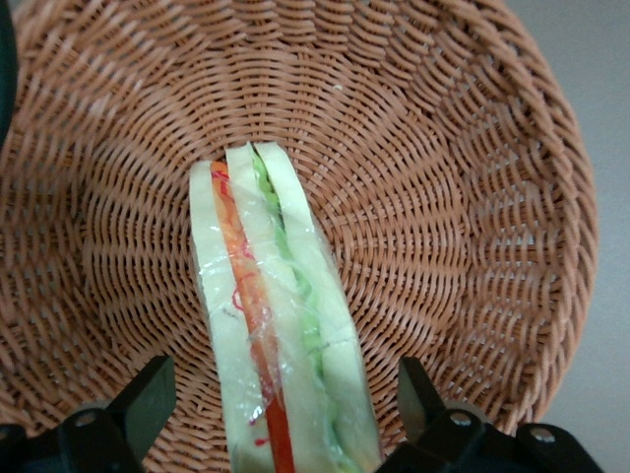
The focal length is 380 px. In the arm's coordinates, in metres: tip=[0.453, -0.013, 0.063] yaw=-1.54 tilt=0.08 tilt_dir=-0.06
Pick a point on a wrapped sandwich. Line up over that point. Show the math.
Wrapped sandwich: at (281, 325)
Where the gripper would land: (289, 364)
Offset right in the picture ≈ 0.000 m
Offset up in the picture ≈ 0.027 m
Picture right, in the arm's axes = (cos(yaw), sin(yaw)) = (cos(-1.54), sin(-1.54)) = (0.031, -1.000)
Picture up, in the arm's axes = (-sin(yaw), cos(yaw)) = (1.000, 0.031)
Move = offset right * picture right + offset up * picture up = 0.000 * (0.031, -1.000) + 0.027 * (1.000, 0.031) = (0.027, 0.001) m
Target = tip + move = (0.453, -0.013) + (0.027, 0.001) = (0.480, -0.012) m
Length of the move = sqrt(0.027^2 + 0.001^2) = 0.027 m
Lined up before the move (within 0.02 m)? 0.027 >= 0.02, so no
